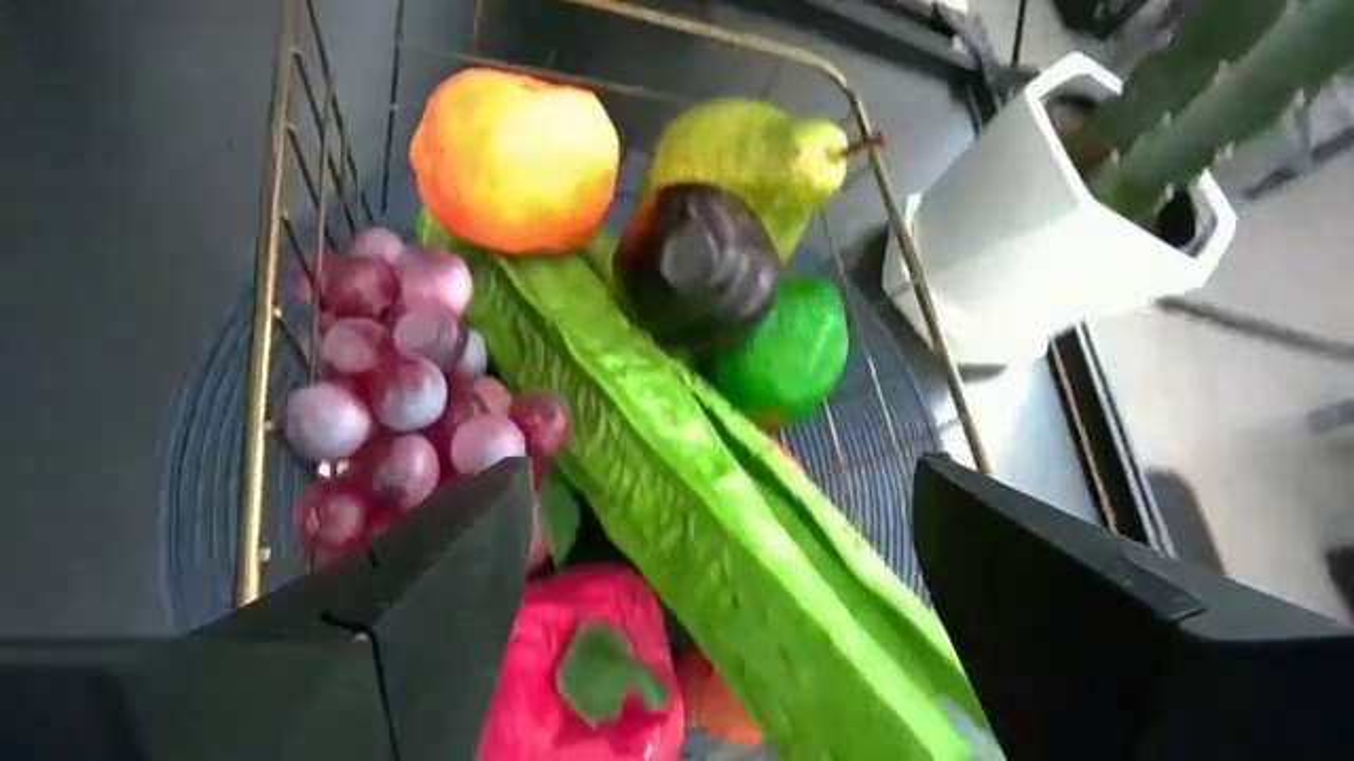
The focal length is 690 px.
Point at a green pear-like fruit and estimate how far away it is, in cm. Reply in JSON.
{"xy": [752, 153], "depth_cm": 24.1}
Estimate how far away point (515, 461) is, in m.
0.10
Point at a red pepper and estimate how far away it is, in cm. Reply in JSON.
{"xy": [582, 666], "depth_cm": 19.3}
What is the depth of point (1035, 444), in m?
0.43
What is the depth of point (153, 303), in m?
0.26
